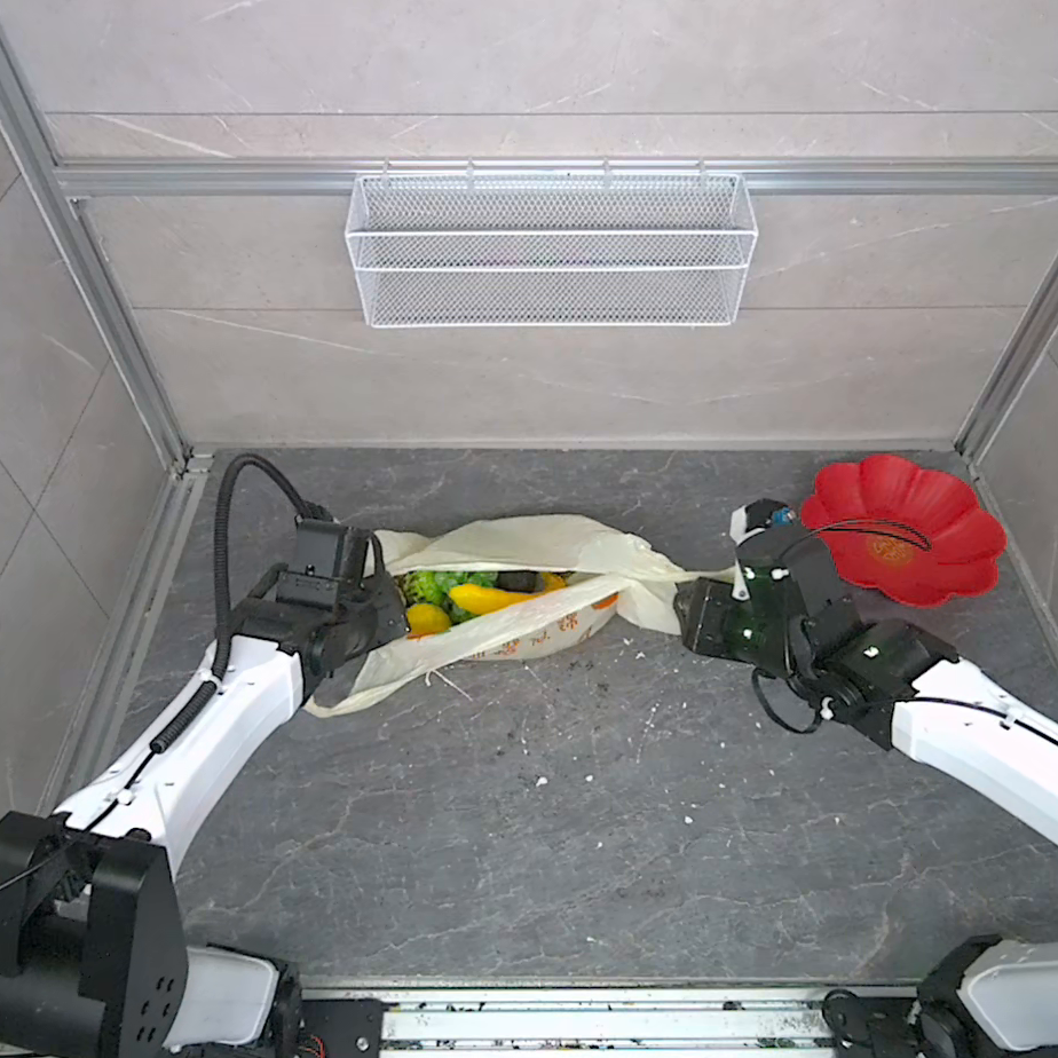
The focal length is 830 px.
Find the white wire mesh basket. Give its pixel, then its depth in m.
(417, 262), 0.955 m
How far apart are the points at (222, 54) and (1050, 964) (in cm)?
105.7
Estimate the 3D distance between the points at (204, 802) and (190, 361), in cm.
80.3
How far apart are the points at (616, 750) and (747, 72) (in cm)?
73.6
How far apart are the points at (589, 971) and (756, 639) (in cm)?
37.3
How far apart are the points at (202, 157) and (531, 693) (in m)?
0.713
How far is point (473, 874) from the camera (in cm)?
85.0
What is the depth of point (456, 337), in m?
1.132
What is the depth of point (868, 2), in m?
0.814
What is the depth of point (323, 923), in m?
0.822
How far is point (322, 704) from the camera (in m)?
0.803
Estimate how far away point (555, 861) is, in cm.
85.9
